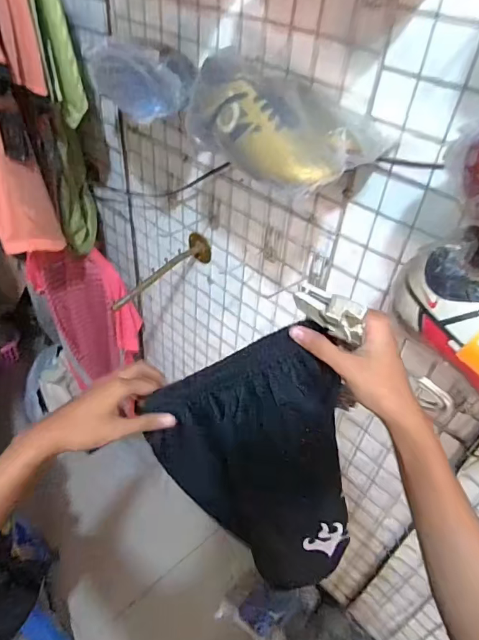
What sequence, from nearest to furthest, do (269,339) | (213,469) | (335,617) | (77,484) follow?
(269,339) < (213,469) < (335,617) < (77,484)

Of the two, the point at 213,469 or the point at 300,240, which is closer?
the point at 213,469

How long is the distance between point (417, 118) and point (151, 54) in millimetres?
452

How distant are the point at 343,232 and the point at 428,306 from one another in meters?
0.289

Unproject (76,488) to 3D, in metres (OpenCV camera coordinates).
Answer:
(-0.578, 0.597, 1.533)

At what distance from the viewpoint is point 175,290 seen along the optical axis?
118.9 centimetres

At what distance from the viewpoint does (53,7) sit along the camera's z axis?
30.11 inches

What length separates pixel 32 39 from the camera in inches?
30.17

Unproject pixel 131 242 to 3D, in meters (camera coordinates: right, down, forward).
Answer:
(-0.306, -0.219, 1.253)

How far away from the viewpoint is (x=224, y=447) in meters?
0.479

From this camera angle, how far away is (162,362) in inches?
55.90

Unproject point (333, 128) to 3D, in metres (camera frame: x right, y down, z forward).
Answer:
(0.111, -0.225, 0.535)

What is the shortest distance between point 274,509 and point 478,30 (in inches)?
22.54

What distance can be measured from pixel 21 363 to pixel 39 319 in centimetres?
22.3

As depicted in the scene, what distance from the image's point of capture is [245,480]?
500 mm

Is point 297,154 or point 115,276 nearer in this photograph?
point 297,154

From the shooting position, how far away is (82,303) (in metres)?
1.366

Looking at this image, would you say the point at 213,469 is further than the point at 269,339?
Yes

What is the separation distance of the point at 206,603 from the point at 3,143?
1331 mm

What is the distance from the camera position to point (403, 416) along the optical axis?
37.9 cm

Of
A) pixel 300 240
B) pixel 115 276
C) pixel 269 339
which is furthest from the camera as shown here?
pixel 115 276

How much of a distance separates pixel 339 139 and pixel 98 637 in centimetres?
144.0

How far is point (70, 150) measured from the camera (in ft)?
3.613
